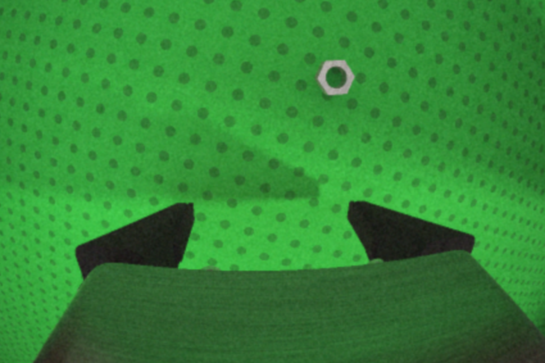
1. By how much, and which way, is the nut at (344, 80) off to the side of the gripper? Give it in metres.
Roughly 0.028m to the right for the nut at (344, 80).
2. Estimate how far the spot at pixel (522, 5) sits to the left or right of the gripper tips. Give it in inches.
5.5in to the right, approximately.
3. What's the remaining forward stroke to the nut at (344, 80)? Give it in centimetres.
1.1cm forward.
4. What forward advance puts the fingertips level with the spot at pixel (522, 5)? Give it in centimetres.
That'd be 1.3cm.
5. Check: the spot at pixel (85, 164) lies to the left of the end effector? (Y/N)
Y
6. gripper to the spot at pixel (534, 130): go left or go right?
I'm going with right.
